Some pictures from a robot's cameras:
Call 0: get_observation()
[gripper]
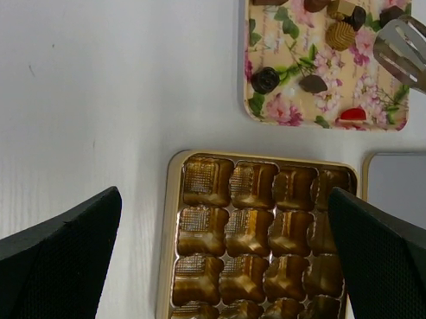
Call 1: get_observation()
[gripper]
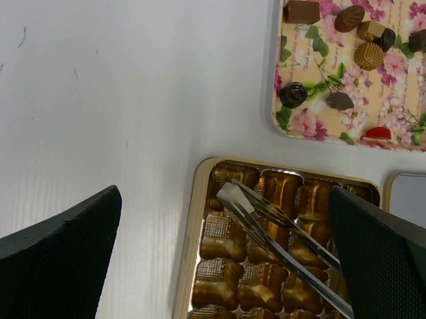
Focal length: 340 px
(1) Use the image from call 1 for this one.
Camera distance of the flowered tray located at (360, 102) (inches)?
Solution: 15.4
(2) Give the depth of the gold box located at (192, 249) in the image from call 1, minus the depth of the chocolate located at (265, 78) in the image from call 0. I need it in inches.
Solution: -1.9
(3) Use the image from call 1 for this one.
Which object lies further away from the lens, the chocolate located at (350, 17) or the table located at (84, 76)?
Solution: chocolate
